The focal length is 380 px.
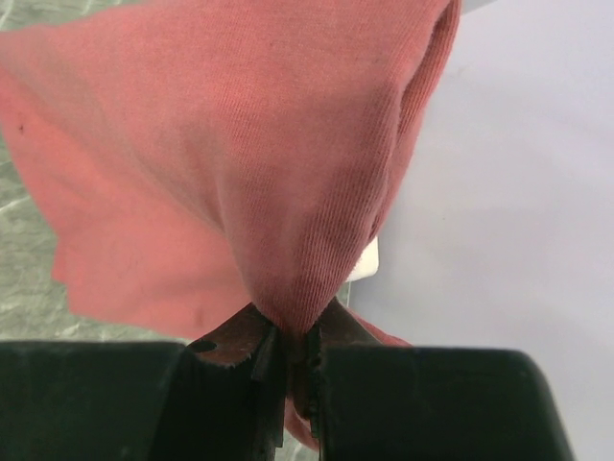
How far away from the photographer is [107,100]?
0.18m

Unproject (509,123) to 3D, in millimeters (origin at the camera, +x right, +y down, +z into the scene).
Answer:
(184, -99, 353)

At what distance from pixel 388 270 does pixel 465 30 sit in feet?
0.93

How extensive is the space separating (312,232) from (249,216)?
0.088 feet

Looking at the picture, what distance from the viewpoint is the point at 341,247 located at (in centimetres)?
10.1

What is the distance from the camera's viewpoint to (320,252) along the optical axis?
0.325ft

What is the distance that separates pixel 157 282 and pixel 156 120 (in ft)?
0.38

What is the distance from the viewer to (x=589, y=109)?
0.30m

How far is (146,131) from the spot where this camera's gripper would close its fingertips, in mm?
98

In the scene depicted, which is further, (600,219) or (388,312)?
(388,312)

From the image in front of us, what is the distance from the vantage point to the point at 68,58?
0.18m

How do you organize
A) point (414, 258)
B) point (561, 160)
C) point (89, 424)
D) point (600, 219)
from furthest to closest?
point (414, 258), point (561, 160), point (600, 219), point (89, 424)

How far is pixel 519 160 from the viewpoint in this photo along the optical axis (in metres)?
0.34

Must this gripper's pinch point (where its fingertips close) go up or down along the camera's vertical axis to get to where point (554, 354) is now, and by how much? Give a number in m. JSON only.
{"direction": "down", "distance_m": 0.085}

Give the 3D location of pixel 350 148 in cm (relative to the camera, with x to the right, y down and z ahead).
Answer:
(1.0, -2.2, 10.6)

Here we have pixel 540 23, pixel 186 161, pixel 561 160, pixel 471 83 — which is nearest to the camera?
pixel 186 161

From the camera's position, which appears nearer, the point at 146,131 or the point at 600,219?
the point at 146,131

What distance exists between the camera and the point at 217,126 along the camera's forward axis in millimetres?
135

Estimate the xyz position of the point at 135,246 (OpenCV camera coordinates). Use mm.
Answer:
(-114, 11, 241)

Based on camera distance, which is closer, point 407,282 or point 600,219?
point 600,219

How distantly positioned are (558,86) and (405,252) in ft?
0.73

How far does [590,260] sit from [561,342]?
7.0 cm

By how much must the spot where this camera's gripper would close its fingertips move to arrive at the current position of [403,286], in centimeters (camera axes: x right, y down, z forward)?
(11.0, 5.0, 29.6)

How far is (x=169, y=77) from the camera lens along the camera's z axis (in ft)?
0.50

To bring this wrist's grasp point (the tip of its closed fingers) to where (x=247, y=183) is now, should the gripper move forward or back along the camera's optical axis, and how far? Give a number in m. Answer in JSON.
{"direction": "back", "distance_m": 0.026}

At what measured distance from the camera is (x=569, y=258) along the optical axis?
30.2cm

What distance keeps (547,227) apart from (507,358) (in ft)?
1.11
